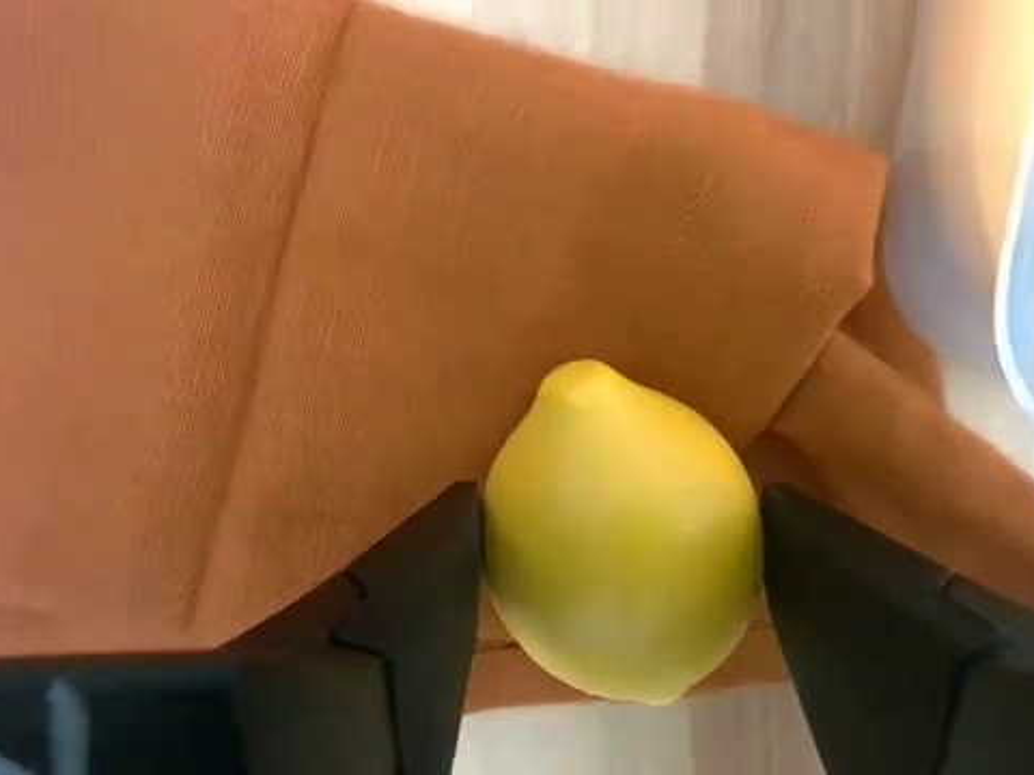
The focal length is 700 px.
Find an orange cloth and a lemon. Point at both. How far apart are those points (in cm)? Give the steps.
Orange cloth: at (210, 323), depth ≈ 10.8 cm
Lemon: at (621, 554), depth ≈ 9.2 cm
Offset across the image ≈ 7.0 cm
Depth offset = 10.8 − 9.2 = 1.6 cm
Distance = √(offset across the image² + depth offset²) = √(7.0² + 1.6²) = 7.2 cm
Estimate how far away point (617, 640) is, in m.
0.094
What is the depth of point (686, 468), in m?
0.094
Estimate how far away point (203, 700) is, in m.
0.035
